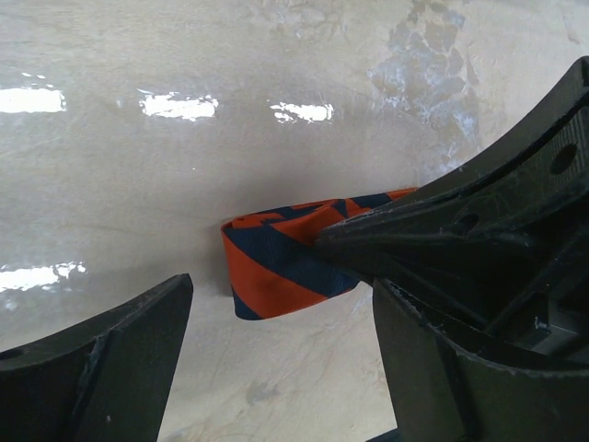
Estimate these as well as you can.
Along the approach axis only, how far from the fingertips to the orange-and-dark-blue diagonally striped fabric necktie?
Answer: 16 millimeters.
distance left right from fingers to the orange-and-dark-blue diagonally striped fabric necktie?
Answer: Left: 2 millimeters.
